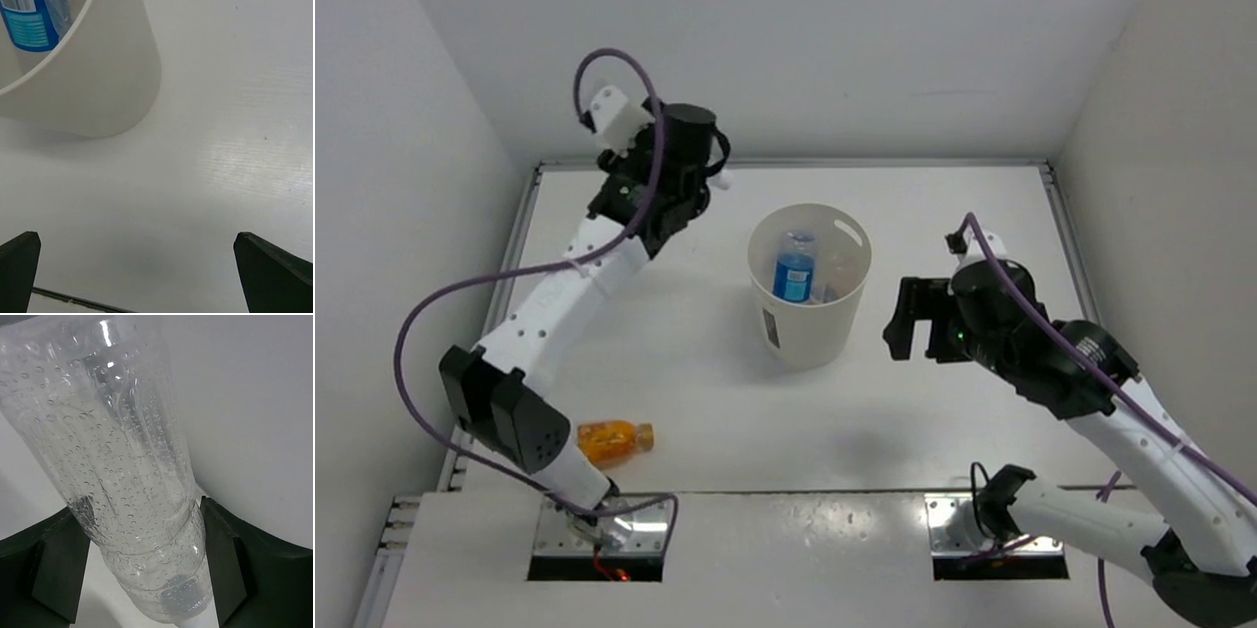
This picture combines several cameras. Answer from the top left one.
Quick check: fingertips to the blue bottle @ <30, 13>, along the approach axis, how far?
Roughly 21.8 cm.

In image terms, is the blue bottle @ <30, 13> left of the end effector? Write 1 for yes and 0 for no.
1

